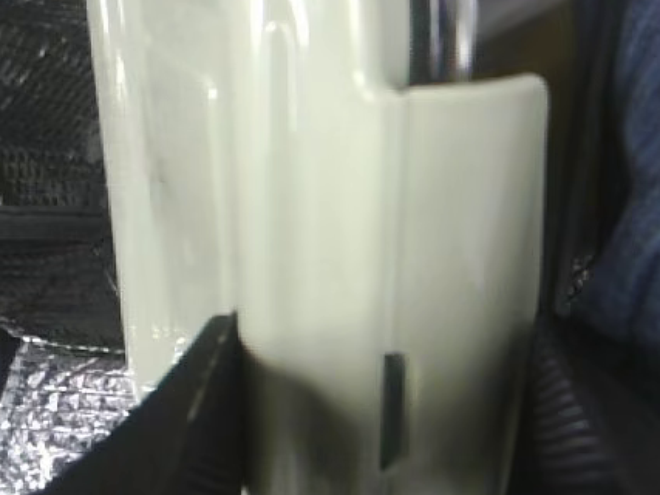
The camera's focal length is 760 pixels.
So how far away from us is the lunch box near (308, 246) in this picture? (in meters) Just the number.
0.092

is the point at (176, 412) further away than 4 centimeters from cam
Yes

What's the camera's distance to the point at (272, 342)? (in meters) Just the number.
0.100

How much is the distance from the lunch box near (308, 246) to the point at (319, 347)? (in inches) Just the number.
0.5

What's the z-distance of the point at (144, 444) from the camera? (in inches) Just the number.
3.3

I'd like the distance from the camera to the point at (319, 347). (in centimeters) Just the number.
9.6

